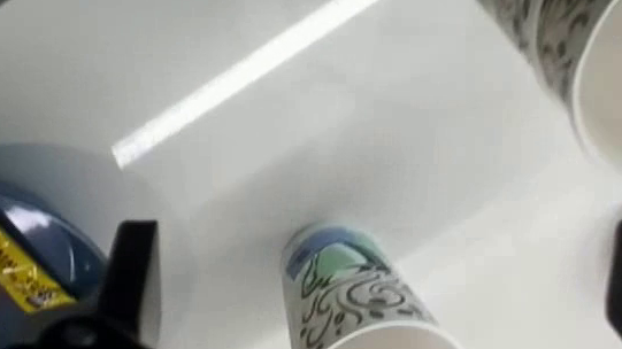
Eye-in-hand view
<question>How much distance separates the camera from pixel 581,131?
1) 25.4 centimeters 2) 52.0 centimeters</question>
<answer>1</answer>
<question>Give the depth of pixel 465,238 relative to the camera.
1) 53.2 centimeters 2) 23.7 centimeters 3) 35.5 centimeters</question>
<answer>1</answer>
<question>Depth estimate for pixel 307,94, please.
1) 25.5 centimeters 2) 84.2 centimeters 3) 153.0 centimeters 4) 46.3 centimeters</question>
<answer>4</answer>
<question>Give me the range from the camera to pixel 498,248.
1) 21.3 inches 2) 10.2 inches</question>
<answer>1</answer>
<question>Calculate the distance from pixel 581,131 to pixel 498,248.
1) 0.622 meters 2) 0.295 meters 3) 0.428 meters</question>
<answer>2</answer>
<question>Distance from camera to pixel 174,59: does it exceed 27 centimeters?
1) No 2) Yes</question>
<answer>2</answer>
